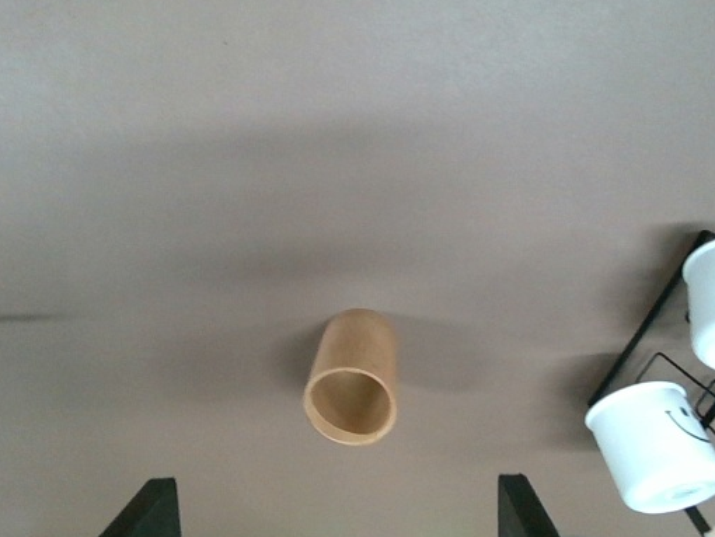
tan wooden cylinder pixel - <352, 394>
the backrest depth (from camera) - not found
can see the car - no
